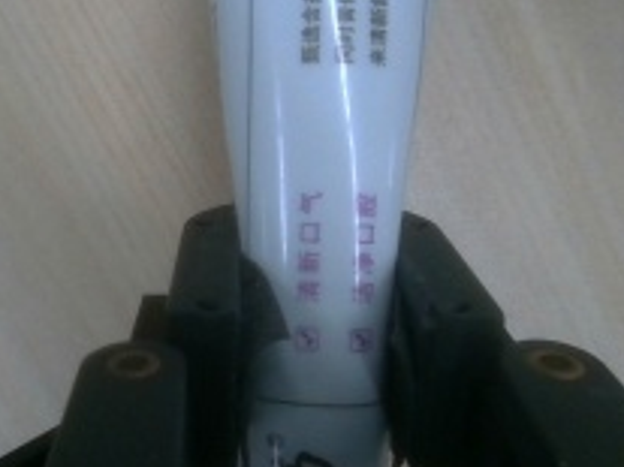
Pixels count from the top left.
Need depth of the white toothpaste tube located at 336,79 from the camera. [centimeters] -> 7.7 centimetres from the camera.
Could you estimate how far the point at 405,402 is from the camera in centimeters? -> Depth: 7.9 centimetres.
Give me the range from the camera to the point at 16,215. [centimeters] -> Roughly 12.7 centimetres from the viewpoint.
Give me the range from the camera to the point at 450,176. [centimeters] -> Close to 13.9 centimetres.
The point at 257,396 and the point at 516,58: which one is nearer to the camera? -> The point at 257,396 is closer to the camera.
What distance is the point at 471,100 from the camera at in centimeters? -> The camera is 13.9 centimetres from the point at 471,100.
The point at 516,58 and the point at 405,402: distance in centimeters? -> It comes to 8.8 centimetres.
